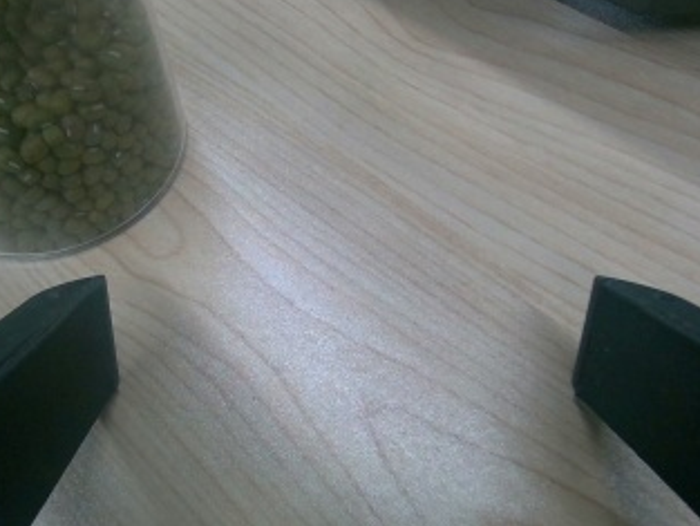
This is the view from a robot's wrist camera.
Q: The surface at (x=493, y=287) — depth? No need to be exact.
A: Looks like 14 centimetres.
Q: The surface at (x=7, y=301) — depth? No need to be exact.
A: Looks like 14 centimetres.
Q: The surface at (x=332, y=352) — depth? No need to be exact.
A: Looks like 13 centimetres.
Q: The surface at (x=287, y=498) — depth? No need to be exact.
A: Looks like 11 centimetres.
Q: The surface at (x=457, y=477) — depth? No need to be exact.
A: Looks like 12 centimetres.
Q: The surface at (x=506, y=86) — depth? No need to be exact.
A: Looks like 18 centimetres.
Q: What's the spatial distance between the surface at (x=493, y=287) and the surface at (x=287, y=498)? No need to be exact.
A: approx 8 centimetres
